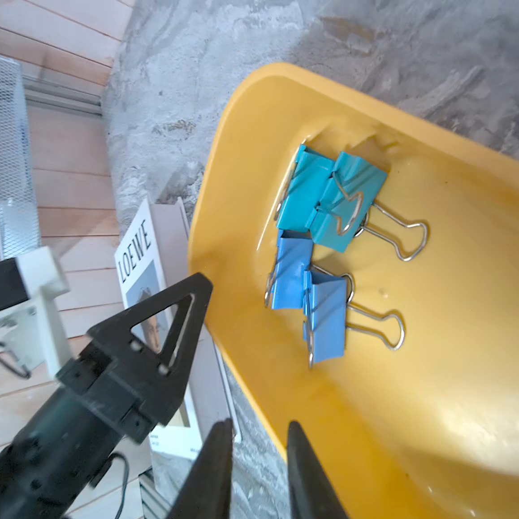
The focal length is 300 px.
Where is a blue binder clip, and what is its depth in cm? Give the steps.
Pixel: (283, 292)
Edges: (281, 308), (295, 232)
Size in pixels = sqrt((295 - 281)**2 + (308 - 232)**2) = 77 px
True size ~ 5.3 cm
Depth = focal length * true size / size in pixels = 300 * 5.3 / 77 = 20.6 cm
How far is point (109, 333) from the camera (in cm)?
17.6
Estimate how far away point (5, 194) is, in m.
0.467
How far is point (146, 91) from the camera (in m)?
0.432
